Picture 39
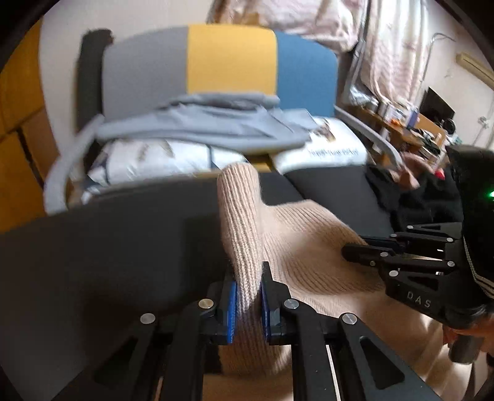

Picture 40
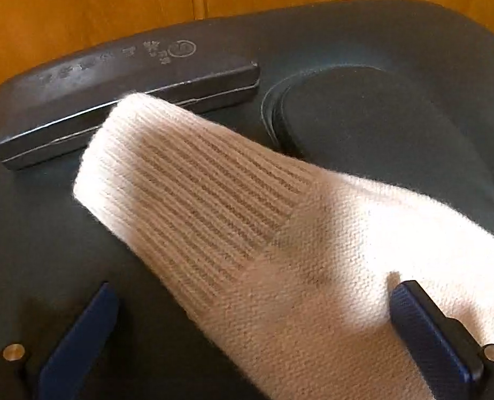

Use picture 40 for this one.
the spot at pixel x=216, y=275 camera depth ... 108 mm
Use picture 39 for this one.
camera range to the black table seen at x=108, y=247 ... 190 mm
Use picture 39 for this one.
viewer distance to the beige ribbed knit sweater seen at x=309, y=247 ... 179 mm
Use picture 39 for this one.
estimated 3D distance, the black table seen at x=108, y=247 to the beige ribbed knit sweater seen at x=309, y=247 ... 235 mm
